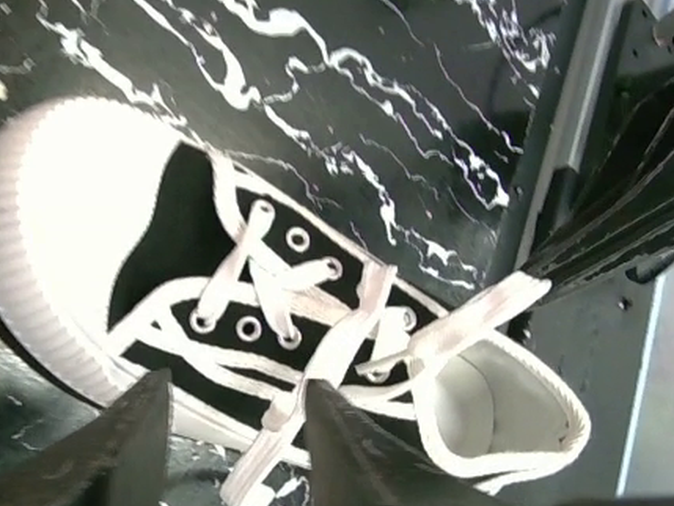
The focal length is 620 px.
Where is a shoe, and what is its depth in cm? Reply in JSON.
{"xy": [137, 255], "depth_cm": 19.5}
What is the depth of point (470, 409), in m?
0.28
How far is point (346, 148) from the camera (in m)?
0.30
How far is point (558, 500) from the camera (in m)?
0.36
